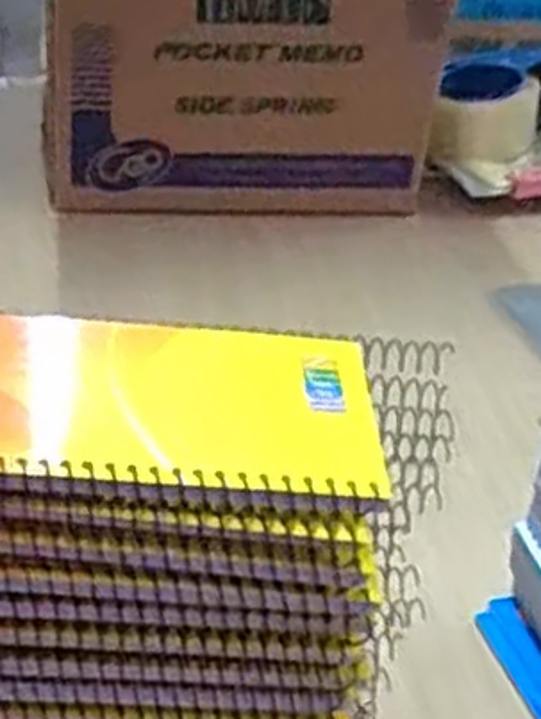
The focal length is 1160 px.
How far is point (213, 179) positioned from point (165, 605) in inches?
28.17

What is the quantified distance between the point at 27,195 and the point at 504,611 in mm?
568

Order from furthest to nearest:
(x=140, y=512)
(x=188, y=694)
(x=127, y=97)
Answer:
(x=127, y=97), (x=188, y=694), (x=140, y=512)

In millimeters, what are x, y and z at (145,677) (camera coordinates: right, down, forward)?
(-41, 104, 373)

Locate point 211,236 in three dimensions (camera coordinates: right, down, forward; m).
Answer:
(-0.056, -0.113, 1.077)

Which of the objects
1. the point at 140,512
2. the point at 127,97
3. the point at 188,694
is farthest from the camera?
the point at 127,97

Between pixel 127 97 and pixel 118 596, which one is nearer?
pixel 118 596

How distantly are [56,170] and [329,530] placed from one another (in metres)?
0.717

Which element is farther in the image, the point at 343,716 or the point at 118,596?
the point at 343,716

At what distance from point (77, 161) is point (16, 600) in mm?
695

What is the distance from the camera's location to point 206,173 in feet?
3.369

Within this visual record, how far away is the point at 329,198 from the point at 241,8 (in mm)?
195

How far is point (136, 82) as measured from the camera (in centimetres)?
96.4

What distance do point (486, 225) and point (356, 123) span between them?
150 mm

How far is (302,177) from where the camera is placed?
3.440ft

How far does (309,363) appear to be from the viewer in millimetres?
396

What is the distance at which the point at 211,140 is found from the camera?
1.005 metres

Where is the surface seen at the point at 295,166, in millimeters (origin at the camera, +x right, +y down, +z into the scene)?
(20, -170, 1041)

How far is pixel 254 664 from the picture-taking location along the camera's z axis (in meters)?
0.373

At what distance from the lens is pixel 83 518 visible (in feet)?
1.119

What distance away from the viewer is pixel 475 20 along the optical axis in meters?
1.572

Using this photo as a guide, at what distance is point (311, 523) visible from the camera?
0.344 metres
